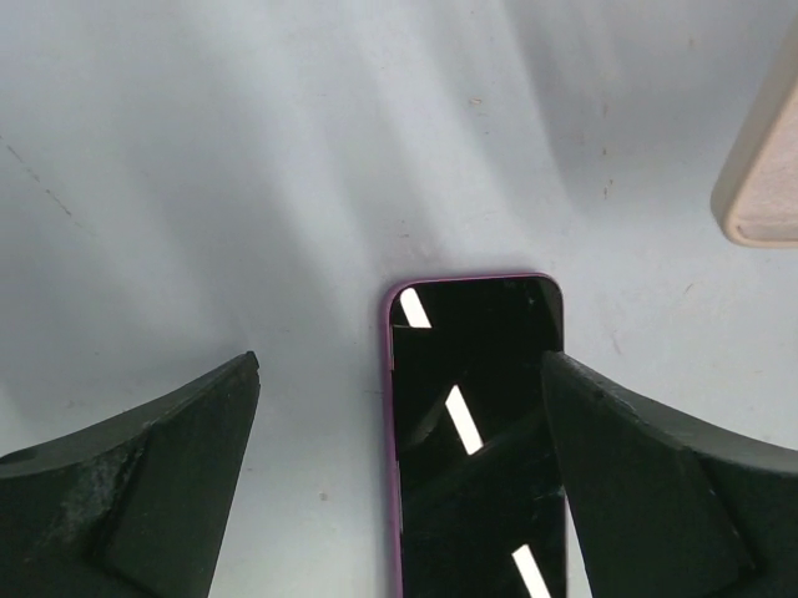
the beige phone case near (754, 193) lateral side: right
